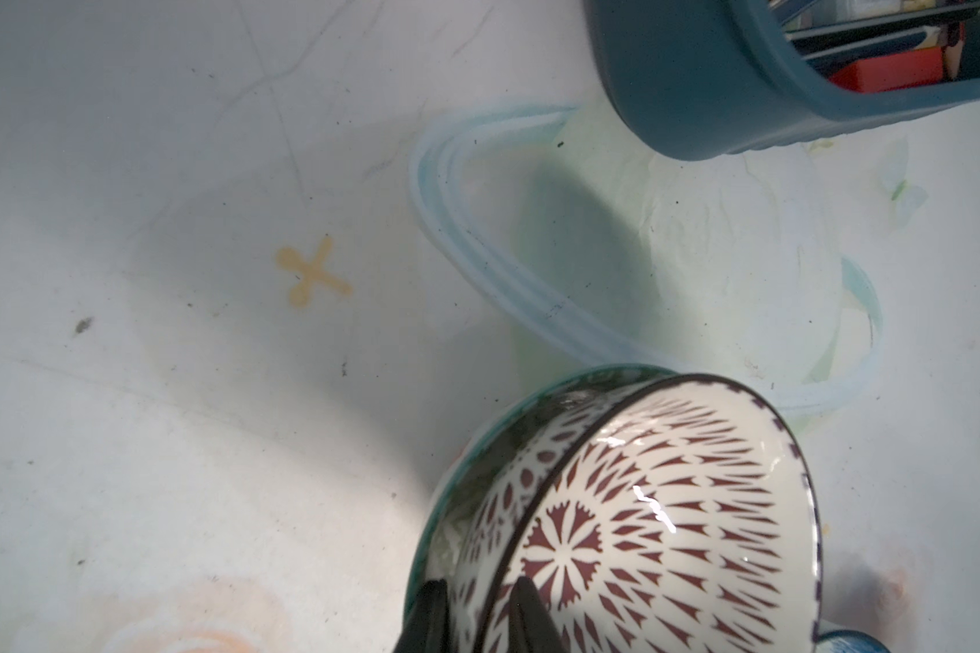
what's the side-to-side gap from the fingers to the patterned bowl at column 650, row 507 Right: 6.0 centimeters.
What depth does the camera see the patterned bowl at column 650, row 507 at? Roughly 13.7 centimeters.
